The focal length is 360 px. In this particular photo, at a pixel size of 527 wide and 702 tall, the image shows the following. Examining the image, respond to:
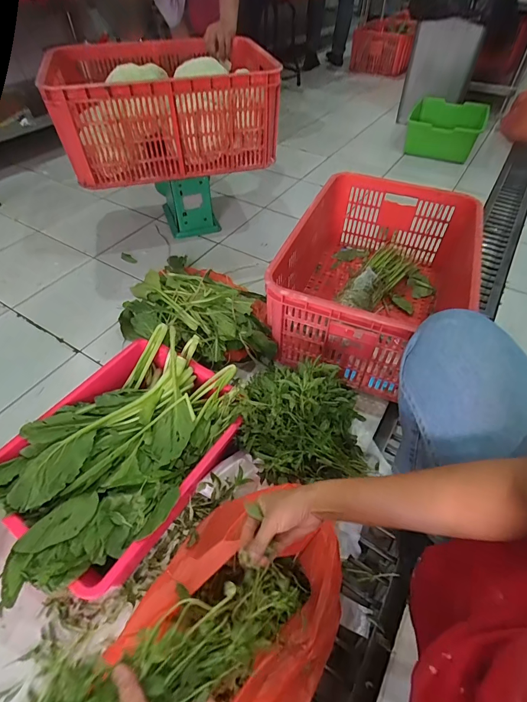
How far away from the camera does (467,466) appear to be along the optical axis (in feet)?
1.267

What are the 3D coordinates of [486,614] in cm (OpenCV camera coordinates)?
(22.4, 26.5, 36.7)

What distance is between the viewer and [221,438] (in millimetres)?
657

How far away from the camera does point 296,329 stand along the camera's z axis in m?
0.822

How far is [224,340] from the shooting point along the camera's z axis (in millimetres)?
872

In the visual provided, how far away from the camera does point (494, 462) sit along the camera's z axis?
0.370 metres

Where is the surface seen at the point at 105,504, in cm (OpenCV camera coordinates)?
(-25.7, 24.9, 59.5)

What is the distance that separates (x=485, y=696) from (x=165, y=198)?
5.157 ft

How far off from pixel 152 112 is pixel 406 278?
846 mm

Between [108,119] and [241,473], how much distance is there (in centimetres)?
92.2

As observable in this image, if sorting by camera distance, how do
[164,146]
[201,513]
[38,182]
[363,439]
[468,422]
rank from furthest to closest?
1. [38,182]
2. [164,146]
3. [363,439]
4. [201,513]
5. [468,422]

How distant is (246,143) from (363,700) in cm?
126.1

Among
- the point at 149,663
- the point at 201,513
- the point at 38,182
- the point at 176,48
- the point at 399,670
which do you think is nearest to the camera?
the point at 149,663

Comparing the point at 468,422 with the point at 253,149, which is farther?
the point at 253,149

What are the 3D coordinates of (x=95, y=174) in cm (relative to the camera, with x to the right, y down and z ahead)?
(-47.3, -49.8, 101.2)

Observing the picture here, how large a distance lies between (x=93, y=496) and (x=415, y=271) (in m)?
1.054

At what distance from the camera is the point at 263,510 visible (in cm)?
47.6

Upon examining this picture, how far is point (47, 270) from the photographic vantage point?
1192 mm

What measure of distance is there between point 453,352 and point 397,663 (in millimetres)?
482

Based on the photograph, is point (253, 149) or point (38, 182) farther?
point (38, 182)

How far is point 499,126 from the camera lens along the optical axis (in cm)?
207.5

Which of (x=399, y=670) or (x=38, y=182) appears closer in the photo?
(x=399, y=670)

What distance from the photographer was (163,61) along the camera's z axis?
118.6 centimetres
